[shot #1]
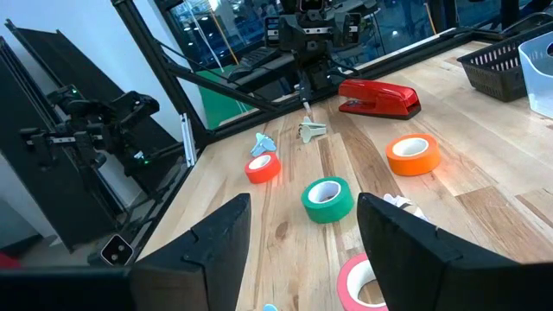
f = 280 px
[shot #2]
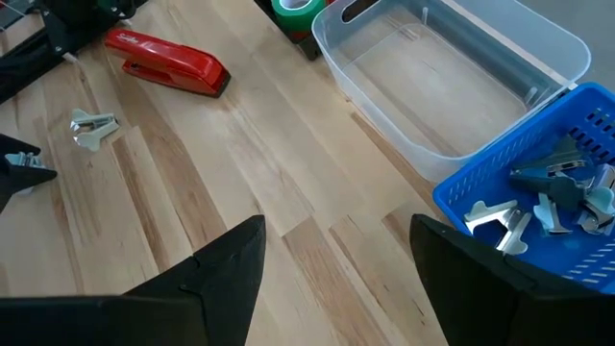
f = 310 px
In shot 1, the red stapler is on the right.
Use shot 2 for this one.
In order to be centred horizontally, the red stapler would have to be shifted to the right.
